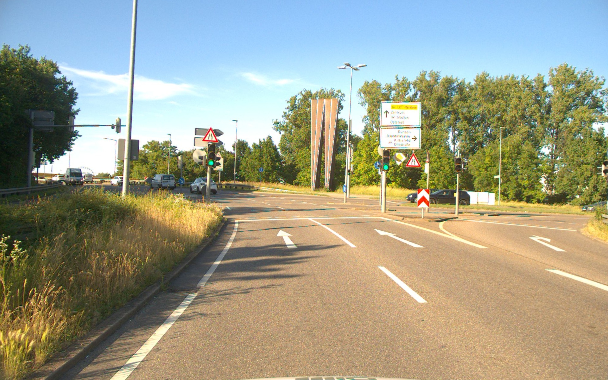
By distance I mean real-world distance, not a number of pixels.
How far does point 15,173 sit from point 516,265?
1952 inches

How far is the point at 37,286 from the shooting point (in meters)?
5.46

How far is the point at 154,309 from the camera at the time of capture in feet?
20.9

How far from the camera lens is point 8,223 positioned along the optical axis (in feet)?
22.6

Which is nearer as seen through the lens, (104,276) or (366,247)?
(104,276)

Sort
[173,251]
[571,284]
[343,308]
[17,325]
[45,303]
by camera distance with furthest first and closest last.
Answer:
[173,251]
[571,284]
[343,308]
[45,303]
[17,325]

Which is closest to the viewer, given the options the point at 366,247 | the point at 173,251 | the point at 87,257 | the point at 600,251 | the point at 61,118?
the point at 87,257

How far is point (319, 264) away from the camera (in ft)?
32.9

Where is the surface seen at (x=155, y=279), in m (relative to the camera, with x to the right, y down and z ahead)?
(-2.32, 1.33, 7.71)

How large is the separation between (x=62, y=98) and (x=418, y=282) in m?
49.7

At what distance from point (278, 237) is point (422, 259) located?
215 inches

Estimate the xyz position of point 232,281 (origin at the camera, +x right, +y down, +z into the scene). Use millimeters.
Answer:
(-1239, 1466, 8280)

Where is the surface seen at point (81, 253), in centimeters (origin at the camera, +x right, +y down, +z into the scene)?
(-335, 93, 754)

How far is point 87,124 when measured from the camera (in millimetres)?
42016

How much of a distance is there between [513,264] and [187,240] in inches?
277

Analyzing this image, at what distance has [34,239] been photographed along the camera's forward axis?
833cm

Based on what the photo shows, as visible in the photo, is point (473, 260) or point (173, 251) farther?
point (473, 260)

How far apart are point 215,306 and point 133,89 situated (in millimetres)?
10315

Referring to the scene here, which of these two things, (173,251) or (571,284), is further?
(173,251)

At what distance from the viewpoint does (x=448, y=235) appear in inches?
631

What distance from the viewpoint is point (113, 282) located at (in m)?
6.73

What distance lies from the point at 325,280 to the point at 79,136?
59.6 m

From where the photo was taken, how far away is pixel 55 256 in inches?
250
